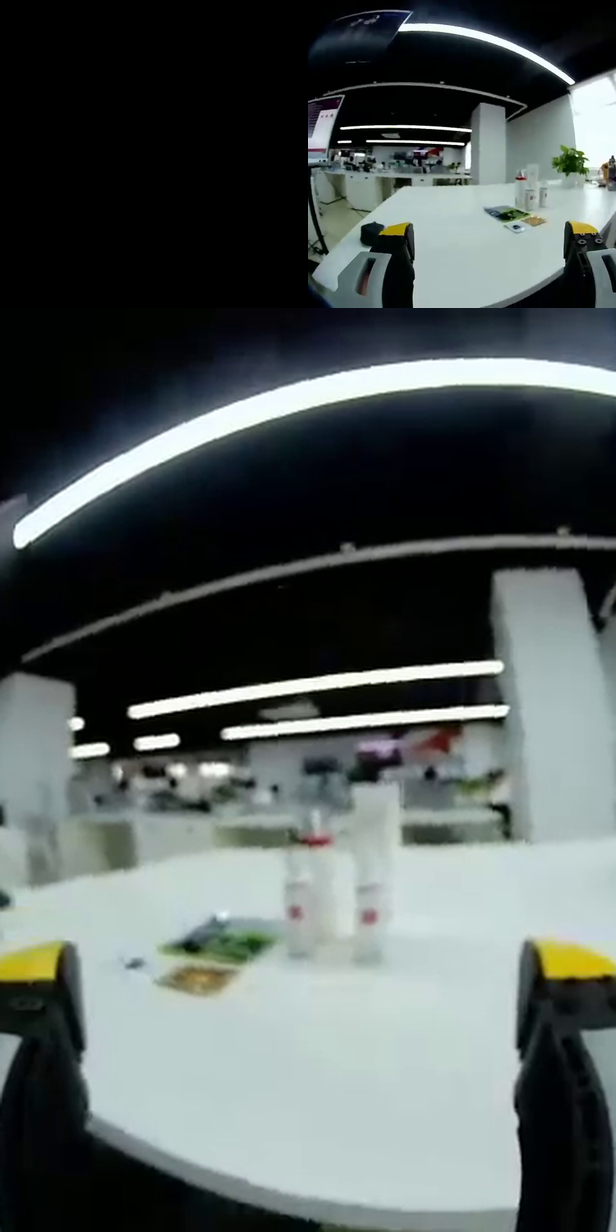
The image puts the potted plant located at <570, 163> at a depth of 0.86 m.
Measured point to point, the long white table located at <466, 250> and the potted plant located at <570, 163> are 1.10 m apart.
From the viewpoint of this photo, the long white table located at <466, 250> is 0.22 m away.
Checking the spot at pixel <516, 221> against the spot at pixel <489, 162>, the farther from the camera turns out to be the spot at pixel <489, 162>.
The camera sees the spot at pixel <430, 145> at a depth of 5.72 m.
